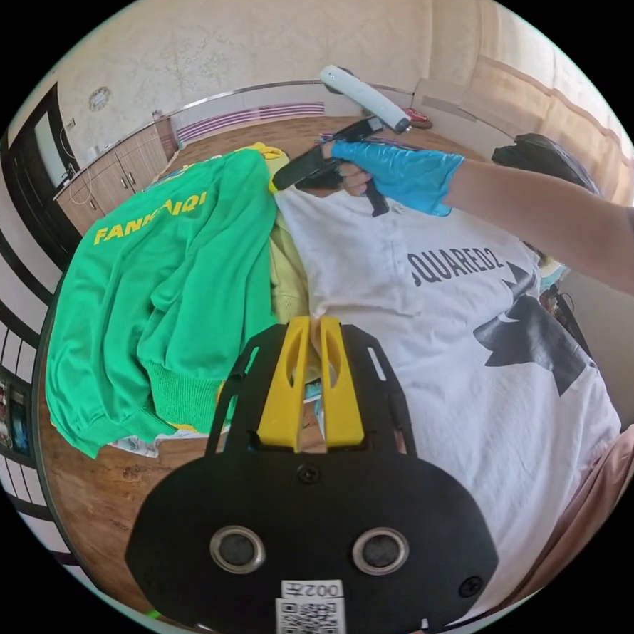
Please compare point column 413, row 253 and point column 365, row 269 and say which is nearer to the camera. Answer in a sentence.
Point column 365, row 269 sits closer.
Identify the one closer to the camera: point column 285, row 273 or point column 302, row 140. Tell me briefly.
Going with point column 285, row 273.
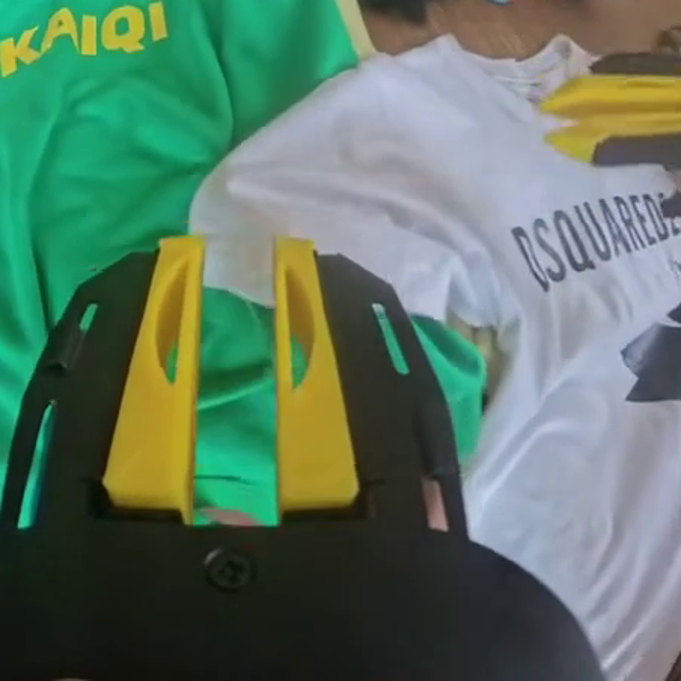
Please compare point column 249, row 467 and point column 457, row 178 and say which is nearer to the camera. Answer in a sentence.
Point column 249, row 467 sits closer.
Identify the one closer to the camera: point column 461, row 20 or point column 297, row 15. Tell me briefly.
Going with point column 297, row 15.
